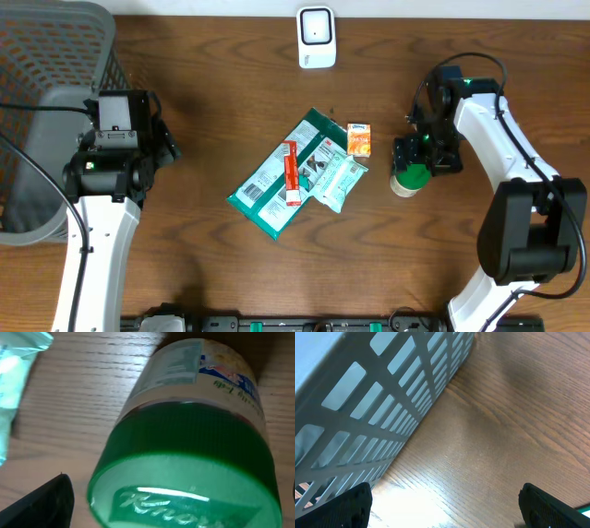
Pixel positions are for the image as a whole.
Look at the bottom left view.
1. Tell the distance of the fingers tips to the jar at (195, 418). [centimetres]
3.3 centimetres
